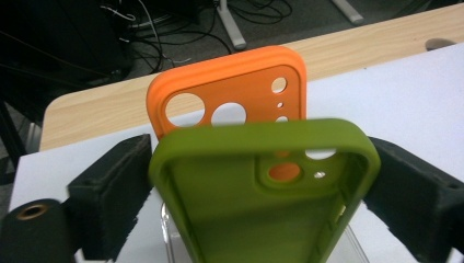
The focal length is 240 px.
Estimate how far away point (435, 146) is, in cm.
23.5
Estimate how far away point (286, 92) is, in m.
0.105
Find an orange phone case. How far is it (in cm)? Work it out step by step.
Location: (230, 82)
Edge pixels: (146, 102), (306, 79)
Apparent span = √((306 - 146)² + (102 - 79)²) = 162 px
Real span ≈ 6.7 cm
Depth = focal length × real span / apparent span = 240 × 6.7 / 162 = 9.9 cm
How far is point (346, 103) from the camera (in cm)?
26.6
